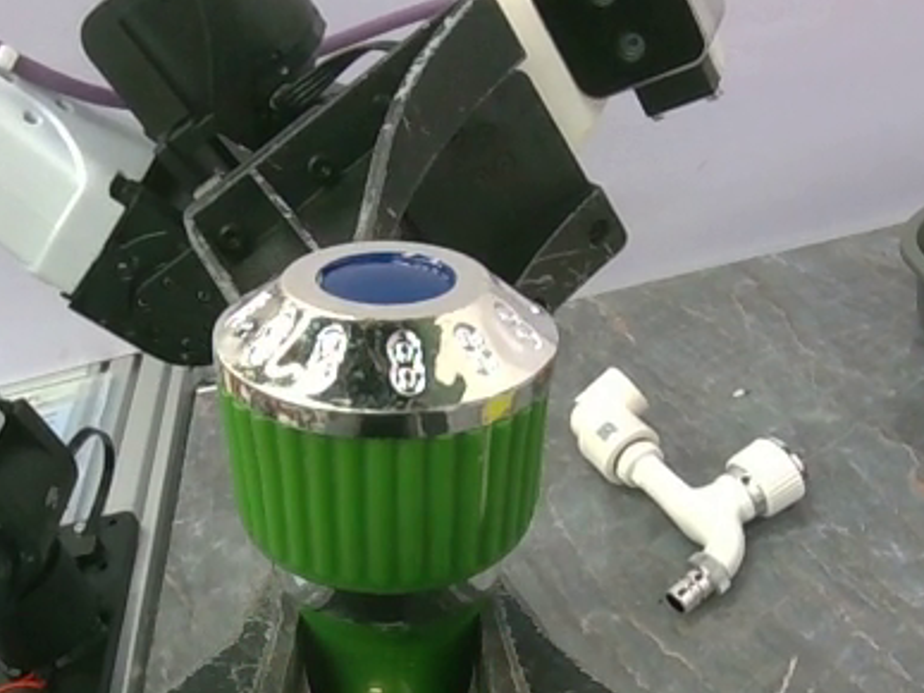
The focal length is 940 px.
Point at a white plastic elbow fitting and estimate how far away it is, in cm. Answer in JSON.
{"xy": [758, 483], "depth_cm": 48.5}
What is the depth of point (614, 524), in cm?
52.5
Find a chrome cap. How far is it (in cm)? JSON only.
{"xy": [380, 338], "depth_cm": 9.0}
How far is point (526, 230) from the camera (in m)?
0.271
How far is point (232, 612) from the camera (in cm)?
54.0
